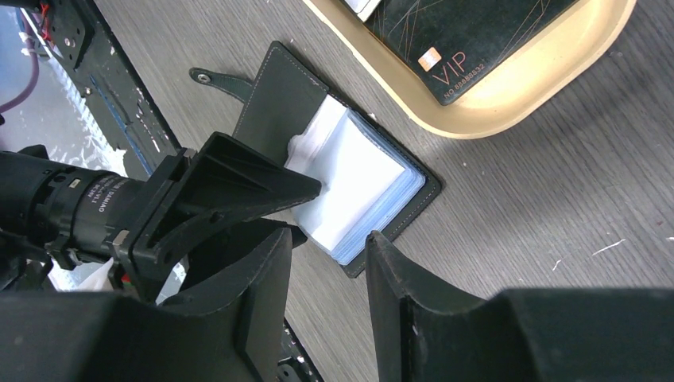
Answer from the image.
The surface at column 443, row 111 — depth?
19.1 cm

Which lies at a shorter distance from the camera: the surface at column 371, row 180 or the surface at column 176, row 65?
the surface at column 371, row 180

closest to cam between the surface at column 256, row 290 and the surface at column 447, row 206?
the surface at column 256, row 290

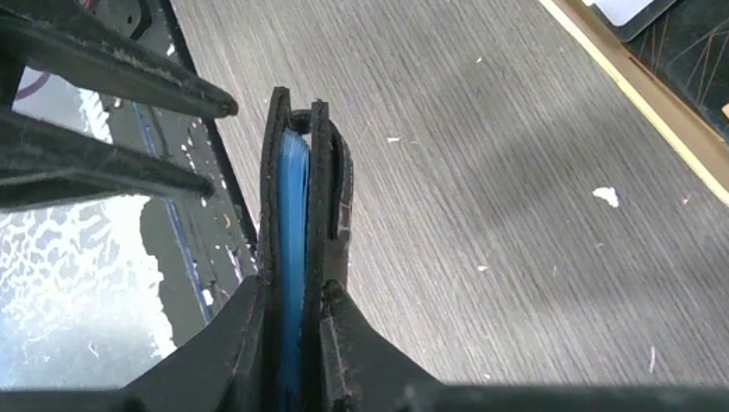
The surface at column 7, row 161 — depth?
13.9 cm

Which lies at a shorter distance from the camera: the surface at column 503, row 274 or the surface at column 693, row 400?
the surface at column 693, row 400

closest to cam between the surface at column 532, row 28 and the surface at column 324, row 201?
the surface at column 324, row 201

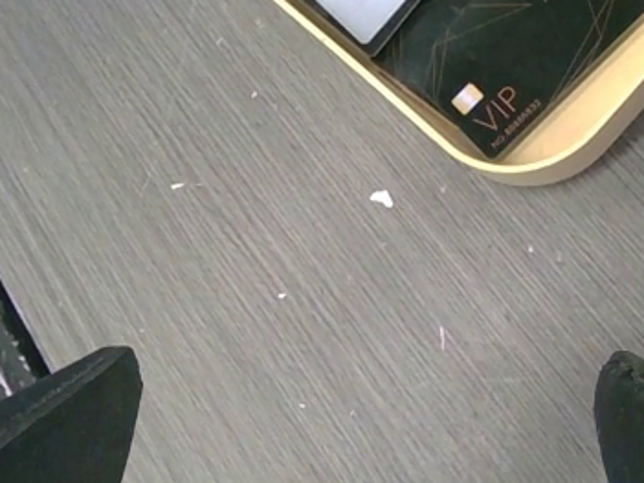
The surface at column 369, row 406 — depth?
33.3 cm

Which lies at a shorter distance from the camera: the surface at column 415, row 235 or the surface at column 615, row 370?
the surface at column 615, row 370

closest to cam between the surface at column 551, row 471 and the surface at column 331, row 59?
the surface at column 551, row 471

